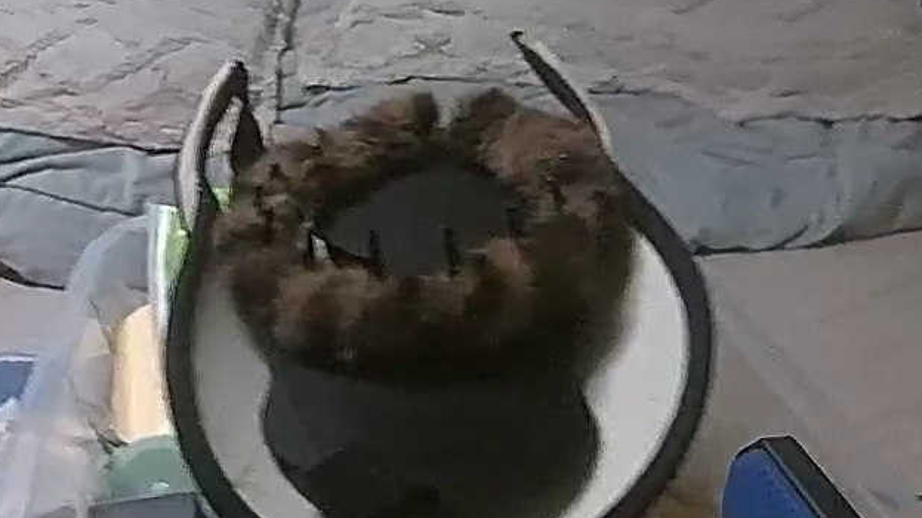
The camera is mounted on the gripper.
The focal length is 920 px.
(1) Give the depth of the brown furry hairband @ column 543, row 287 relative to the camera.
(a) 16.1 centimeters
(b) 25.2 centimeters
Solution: (b) 25.2 centimeters
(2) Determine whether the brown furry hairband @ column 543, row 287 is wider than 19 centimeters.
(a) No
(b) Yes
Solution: (a) No
